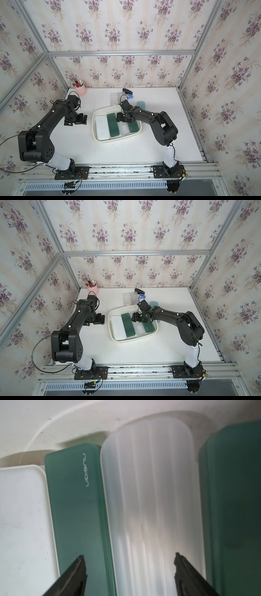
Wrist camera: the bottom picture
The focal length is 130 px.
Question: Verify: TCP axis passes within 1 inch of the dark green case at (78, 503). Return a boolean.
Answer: false

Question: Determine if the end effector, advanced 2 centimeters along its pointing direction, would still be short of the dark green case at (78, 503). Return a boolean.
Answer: true

